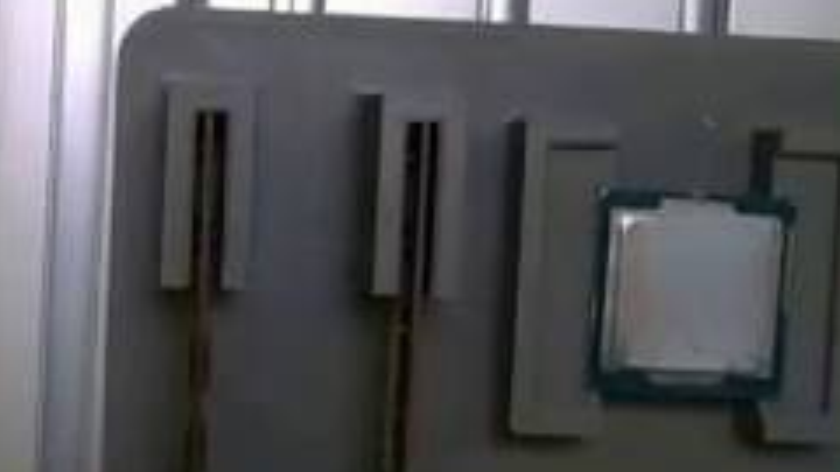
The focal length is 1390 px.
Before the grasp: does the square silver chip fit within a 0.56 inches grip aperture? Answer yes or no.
no
